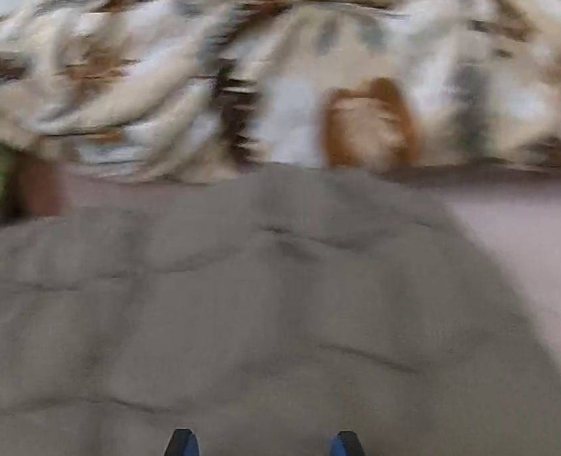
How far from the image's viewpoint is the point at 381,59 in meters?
0.43

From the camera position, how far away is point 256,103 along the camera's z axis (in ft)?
1.45

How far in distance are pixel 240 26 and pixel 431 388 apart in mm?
430

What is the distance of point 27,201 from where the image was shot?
50.2 cm

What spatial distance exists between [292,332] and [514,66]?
0.49 m

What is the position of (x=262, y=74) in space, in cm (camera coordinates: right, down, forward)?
(-1.8, -17.3, 43.5)

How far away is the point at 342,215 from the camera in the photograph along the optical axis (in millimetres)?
244

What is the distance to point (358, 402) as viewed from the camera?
0.14 m

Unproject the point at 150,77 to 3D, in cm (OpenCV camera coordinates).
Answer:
(-14.4, -18.1, 43.9)

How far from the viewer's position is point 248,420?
0.13 m

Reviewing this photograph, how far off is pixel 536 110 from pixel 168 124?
1.405 feet

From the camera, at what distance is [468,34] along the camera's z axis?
0.43m

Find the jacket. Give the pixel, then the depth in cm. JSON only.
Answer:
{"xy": [205, 328], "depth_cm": 17.0}

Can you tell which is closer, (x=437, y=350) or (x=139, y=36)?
(x=437, y=350)

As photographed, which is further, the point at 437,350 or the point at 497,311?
the point at 497,311

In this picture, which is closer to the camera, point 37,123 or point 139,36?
point 37,123

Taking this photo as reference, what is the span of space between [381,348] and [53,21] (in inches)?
23.80

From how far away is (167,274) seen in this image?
0.696ft
